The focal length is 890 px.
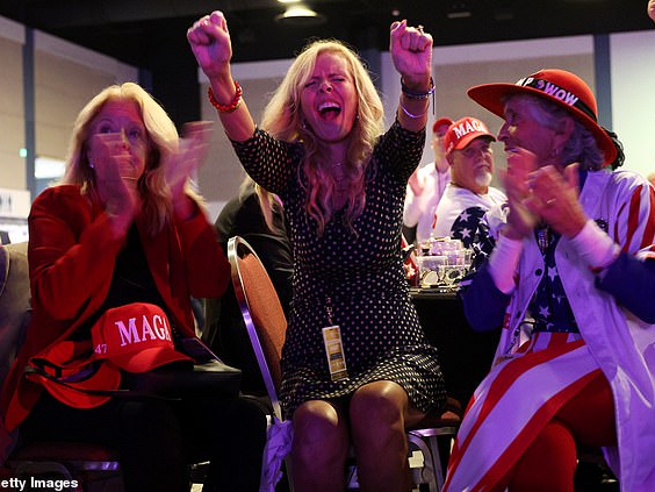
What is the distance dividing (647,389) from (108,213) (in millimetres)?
1334

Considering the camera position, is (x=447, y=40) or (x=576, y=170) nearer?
(x=576, y=170)

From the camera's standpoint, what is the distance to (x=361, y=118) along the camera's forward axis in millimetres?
2513

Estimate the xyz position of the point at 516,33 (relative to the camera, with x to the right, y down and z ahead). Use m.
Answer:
(2.42, -2.72, 11.38)

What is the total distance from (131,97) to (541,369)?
1.34 metres

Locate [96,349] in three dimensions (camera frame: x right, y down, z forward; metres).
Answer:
(-0.56, 0.25, 2.17)

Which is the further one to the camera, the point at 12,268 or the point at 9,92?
the point at 9,92

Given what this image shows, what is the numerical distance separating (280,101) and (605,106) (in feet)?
29.8

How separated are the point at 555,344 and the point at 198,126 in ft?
3.51

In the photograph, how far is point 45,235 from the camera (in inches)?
88.6

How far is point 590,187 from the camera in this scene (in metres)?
2.09

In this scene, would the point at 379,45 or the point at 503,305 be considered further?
the point at 379,45

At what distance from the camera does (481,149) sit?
4.70 metres

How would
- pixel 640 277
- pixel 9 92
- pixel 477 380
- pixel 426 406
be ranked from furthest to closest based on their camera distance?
pixel 9 92, pixel 477 380, pixel 426 406, pixel 640 277

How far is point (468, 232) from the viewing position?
3.69 metres

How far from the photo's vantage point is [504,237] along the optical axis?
2038mm

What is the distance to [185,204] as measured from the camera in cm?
248

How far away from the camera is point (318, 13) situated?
34.2ft

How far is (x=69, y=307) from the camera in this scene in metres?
2.18

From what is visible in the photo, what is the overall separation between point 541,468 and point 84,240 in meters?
1.20

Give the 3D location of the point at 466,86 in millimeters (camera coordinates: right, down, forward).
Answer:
(1789, -2051, 11470)

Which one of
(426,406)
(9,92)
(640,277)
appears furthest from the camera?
(9,92)

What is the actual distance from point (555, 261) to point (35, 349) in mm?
1281
